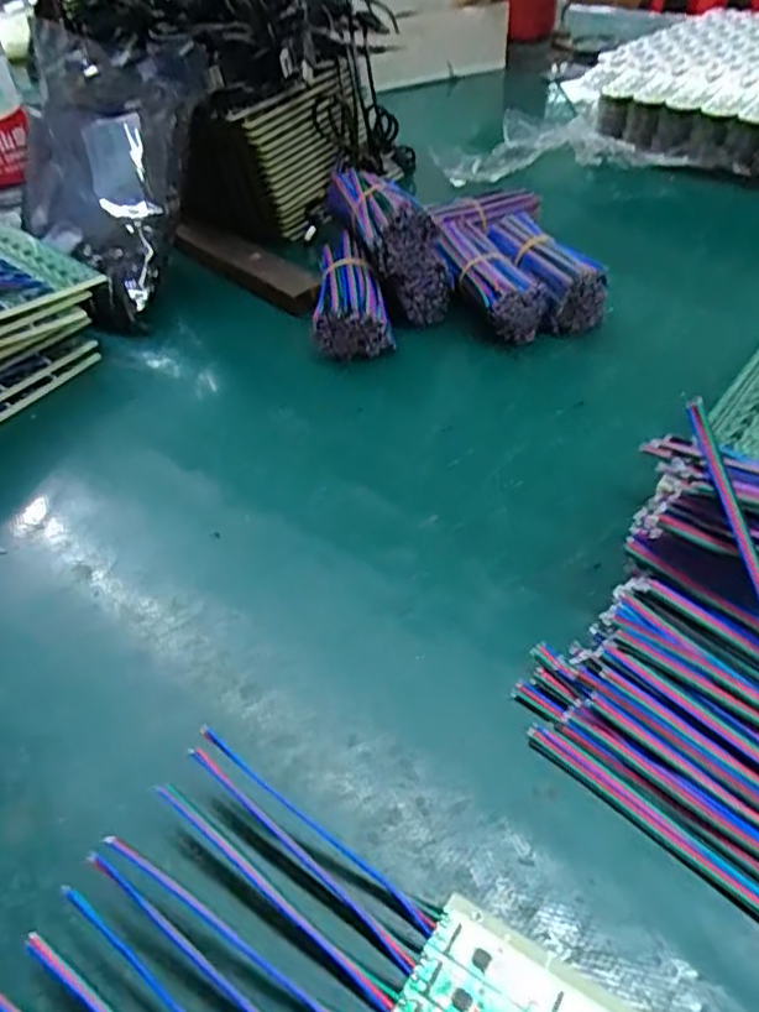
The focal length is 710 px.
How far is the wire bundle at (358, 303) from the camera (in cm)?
45.0
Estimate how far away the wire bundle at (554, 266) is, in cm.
46.4
